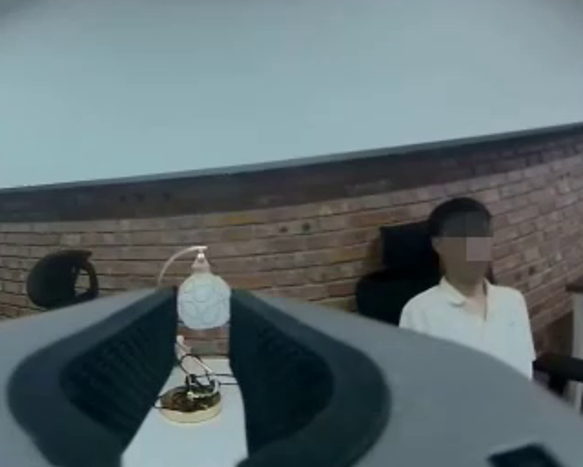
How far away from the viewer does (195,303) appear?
0.59 metres

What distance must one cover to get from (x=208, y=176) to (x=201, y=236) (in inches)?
9.35

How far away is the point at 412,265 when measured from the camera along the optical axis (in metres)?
0.97

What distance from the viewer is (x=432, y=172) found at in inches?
44.67

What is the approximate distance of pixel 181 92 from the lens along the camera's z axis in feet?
2.97

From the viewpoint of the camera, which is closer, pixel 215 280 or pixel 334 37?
pixel 215 280

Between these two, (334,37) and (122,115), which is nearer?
(122,115)

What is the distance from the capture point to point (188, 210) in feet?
3.33

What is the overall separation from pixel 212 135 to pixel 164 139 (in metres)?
0.18

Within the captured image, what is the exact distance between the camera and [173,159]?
0.89m

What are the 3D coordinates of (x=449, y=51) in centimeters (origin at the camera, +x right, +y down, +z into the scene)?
(76.8, -73.8, 106.4)

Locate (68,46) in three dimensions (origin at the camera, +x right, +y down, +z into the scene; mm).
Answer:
(-1082, -901, 845)

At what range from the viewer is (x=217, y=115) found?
0.92 meters

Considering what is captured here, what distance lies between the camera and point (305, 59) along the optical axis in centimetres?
97.6

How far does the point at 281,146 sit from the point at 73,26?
131.3 cm

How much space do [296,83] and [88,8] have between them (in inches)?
49.33

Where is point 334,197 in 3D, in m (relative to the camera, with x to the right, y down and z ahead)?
(0.164, -0.130, 1.080)

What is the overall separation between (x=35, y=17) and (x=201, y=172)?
1551 millimetres

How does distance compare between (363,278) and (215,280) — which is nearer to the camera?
(215,280)

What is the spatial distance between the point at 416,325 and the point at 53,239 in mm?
1396

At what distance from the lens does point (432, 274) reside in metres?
0.97
